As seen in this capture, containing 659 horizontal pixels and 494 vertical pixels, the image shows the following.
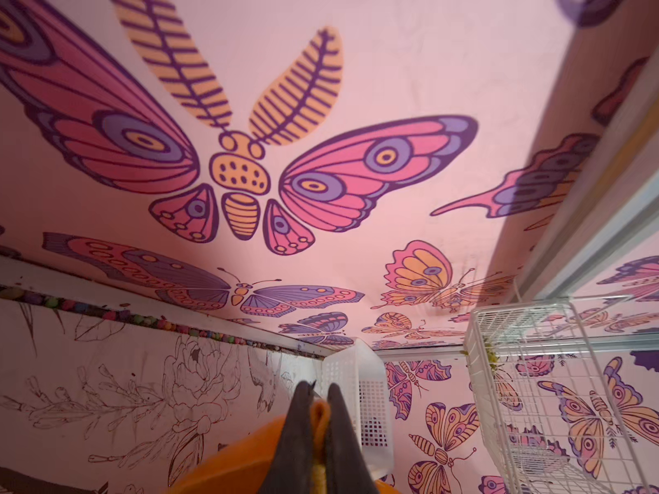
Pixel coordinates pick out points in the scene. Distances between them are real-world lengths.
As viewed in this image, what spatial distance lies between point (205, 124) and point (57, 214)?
0.428 feet

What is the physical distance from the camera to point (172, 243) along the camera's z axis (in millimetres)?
213

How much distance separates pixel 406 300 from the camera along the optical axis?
16.00 inches

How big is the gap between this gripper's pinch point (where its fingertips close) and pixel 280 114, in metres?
0.106

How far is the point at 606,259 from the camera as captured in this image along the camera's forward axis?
17.6cm

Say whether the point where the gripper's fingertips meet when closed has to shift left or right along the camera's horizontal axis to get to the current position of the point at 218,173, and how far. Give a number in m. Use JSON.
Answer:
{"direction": "left", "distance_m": 0.057}

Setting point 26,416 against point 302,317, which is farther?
point 302,317

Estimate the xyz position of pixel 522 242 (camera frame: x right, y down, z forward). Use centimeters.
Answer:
(16.7, -0.4, 24.6)

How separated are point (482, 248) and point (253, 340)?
37.7cm

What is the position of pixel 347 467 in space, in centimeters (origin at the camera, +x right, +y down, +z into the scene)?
(0.4, 4.5, 6.2)

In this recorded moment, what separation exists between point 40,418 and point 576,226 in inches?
15.22

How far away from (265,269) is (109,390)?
0.175 metres

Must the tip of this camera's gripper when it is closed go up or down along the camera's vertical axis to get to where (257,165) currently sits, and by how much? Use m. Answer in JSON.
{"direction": "up", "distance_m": 0.089}

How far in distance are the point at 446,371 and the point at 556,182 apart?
2.677ft

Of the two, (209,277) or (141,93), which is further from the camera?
(209,277)

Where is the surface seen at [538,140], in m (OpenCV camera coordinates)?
(0.103, -0.049, 0.140)

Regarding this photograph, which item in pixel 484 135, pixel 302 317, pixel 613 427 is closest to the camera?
pixel 484 135

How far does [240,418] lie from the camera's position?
406 mm

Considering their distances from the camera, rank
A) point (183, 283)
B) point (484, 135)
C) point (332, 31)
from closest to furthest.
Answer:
point (332, 31) → point (484, 135) → point (183, 283)

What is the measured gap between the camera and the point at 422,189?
0.560 feet

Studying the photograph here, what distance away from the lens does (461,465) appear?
0.773 m

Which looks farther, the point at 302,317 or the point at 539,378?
the point at 539,378

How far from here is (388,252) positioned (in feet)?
0.832

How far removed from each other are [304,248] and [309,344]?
1.639 ft

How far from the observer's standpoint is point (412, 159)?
147 mm

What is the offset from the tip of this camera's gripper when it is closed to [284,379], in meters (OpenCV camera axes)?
(-0.084, 0.189, 0.438)

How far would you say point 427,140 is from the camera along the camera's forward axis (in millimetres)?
136
